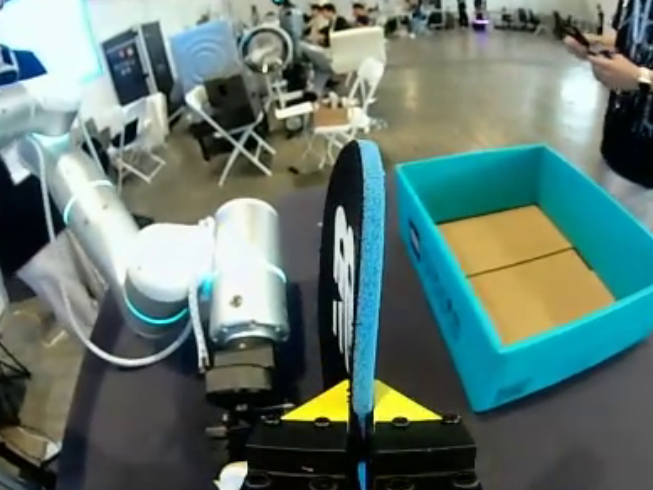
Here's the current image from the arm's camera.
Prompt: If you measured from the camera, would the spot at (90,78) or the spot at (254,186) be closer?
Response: spot at (90,78)

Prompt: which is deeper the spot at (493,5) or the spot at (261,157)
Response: spot at (493,5)

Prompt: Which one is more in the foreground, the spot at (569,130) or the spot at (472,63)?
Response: spot at (569,130)

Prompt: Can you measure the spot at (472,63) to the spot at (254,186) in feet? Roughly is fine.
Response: 14

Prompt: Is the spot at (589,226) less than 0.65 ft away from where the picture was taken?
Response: no

